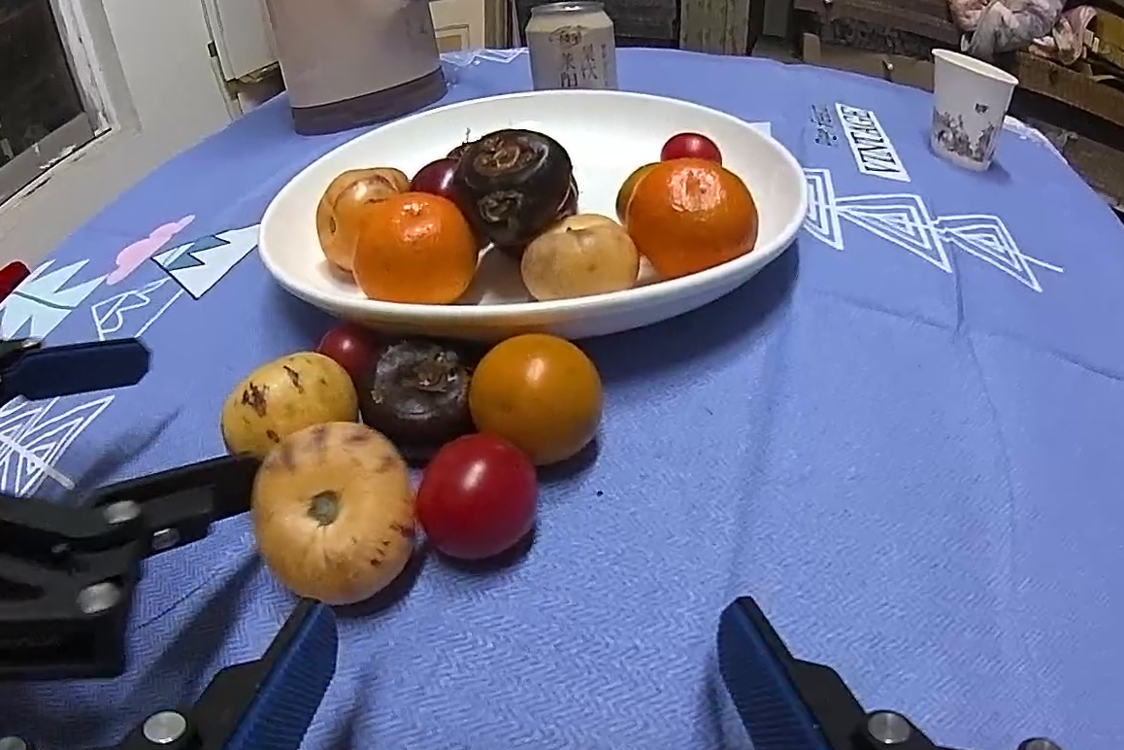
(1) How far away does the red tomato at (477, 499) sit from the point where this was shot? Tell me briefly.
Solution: Depth: 14.8 cm.
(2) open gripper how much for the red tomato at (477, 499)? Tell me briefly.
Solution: That'd be about 3.1 cm.
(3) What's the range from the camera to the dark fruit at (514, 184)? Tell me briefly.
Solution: That's 19.2 cm.
